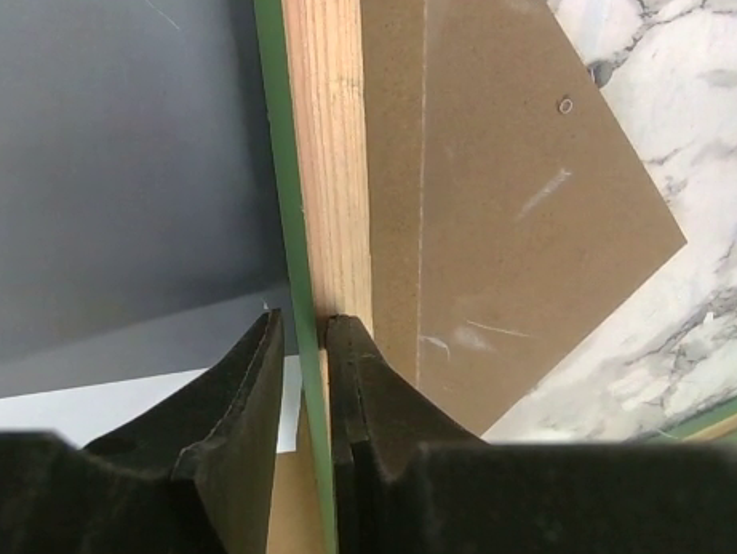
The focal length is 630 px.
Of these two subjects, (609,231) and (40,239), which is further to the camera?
(609,231)

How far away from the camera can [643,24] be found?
174mm

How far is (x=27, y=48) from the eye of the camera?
4.39 inches

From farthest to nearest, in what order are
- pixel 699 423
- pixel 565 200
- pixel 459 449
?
pixel 699 423 > pixel 565 200 > pixel 459 449

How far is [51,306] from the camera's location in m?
0.14

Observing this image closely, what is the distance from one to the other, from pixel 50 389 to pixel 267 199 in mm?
73

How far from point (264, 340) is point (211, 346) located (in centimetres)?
5.1

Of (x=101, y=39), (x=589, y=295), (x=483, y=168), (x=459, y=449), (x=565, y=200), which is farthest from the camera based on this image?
(x=589, y=295)

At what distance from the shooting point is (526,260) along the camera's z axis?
20.1 cm

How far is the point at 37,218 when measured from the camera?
130mm

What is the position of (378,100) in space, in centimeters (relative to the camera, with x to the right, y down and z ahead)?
(0.2, -4.2, 14.6)

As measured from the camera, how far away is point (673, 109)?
0.20 m

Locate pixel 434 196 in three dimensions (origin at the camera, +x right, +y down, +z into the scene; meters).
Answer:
(0.018, -0.022, 0.170)

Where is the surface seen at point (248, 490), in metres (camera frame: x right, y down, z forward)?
(-0.016, 0.028, 0.083)

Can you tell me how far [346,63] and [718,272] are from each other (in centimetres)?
20.5

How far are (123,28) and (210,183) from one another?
0.04 metres

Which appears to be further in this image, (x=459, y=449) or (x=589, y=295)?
(x=589, y=295)

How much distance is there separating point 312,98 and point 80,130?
0.05 m

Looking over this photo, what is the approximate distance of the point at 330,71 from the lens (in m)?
0.12

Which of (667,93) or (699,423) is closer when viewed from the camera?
(667,93)

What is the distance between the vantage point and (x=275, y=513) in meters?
0.22

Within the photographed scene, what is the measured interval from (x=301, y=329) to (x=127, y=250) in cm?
5.0

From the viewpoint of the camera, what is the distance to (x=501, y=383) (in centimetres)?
23.1
